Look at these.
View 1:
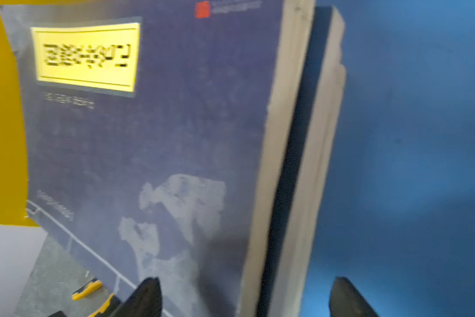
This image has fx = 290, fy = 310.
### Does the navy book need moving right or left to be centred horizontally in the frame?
right

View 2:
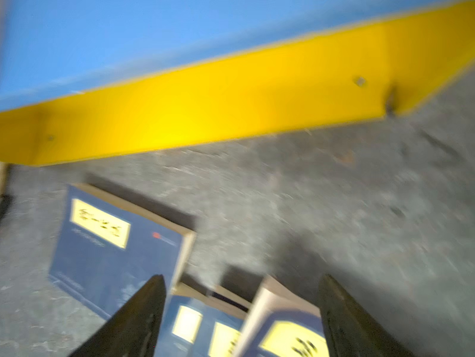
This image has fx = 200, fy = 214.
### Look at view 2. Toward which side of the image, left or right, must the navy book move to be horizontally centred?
right

